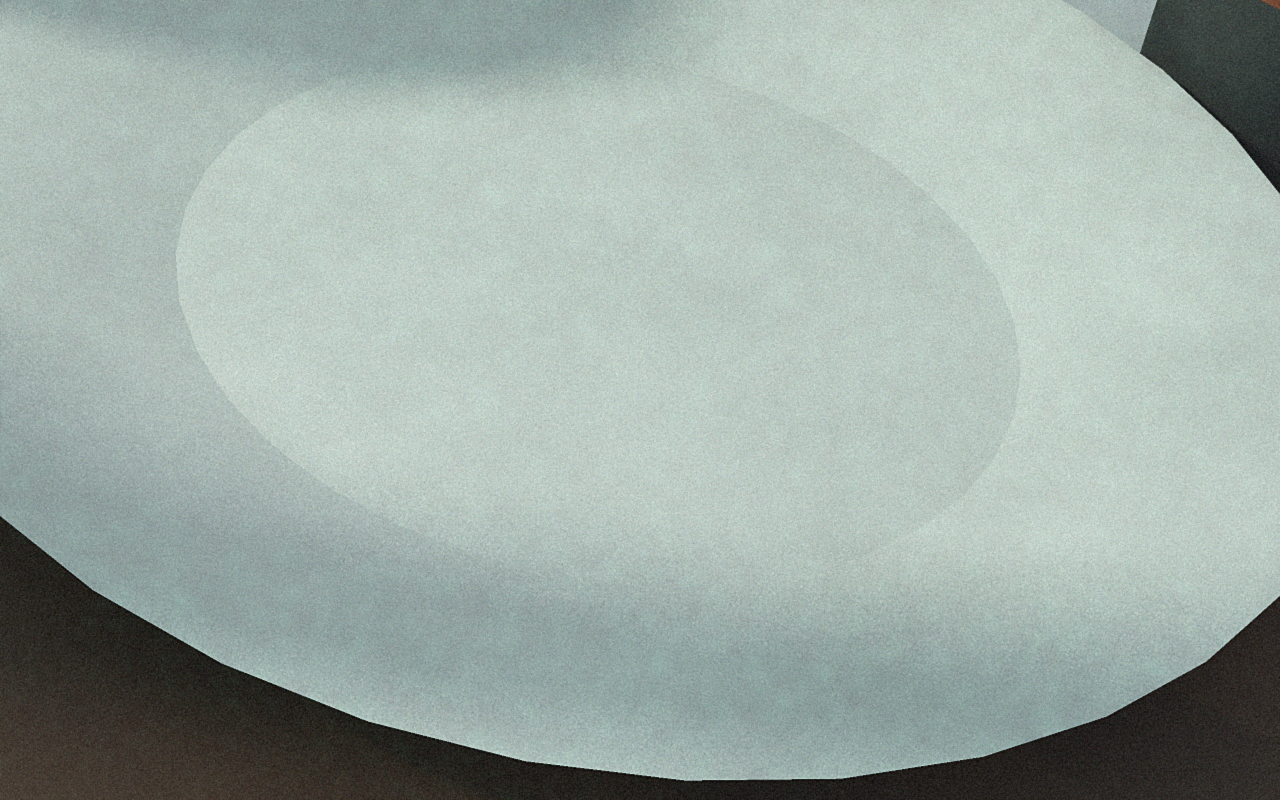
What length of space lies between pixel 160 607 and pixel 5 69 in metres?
0.136

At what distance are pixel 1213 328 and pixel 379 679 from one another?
0.176 m

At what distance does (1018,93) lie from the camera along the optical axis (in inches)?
22.18

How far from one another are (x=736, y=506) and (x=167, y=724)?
10.0 centimetres

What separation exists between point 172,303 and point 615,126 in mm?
100

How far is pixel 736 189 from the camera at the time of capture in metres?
0.540

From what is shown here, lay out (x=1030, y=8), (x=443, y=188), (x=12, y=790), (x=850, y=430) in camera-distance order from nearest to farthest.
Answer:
(x=12, y=790), (x=850, y=430), (x=443, y=188), (x=1030, y=8)

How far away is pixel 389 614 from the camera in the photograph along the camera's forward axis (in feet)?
1.412

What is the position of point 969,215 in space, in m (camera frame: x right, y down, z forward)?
(0.060, -0.034, 0.544)

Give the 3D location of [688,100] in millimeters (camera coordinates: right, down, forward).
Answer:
(9, -56, 559)

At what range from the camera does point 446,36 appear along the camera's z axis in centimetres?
56.0

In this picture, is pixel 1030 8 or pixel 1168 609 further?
pixel 1030 8

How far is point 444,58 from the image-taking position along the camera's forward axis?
556mm

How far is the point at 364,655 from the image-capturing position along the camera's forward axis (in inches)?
16.47

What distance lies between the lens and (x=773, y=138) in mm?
554

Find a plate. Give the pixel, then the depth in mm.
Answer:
(643,364), 497 mm

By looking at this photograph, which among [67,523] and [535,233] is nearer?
[67,523]

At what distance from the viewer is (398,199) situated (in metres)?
0.521
